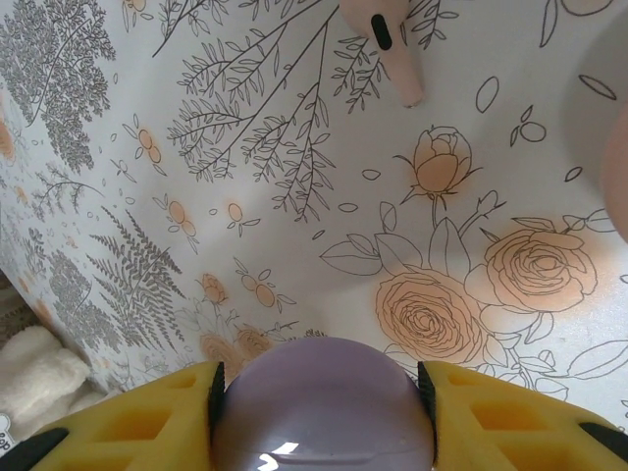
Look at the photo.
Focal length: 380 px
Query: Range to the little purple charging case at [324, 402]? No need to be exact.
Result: About 8 centimetres.
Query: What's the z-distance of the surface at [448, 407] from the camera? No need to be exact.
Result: About 7 centimetres.
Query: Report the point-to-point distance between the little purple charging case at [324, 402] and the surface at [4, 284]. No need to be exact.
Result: About 62 centimetres.
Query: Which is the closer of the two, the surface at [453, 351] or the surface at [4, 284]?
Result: The surface at [453, 351].
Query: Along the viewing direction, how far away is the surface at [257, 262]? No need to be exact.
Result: About 17 centimetres.
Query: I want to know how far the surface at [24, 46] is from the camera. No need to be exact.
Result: About 20 centimetres.
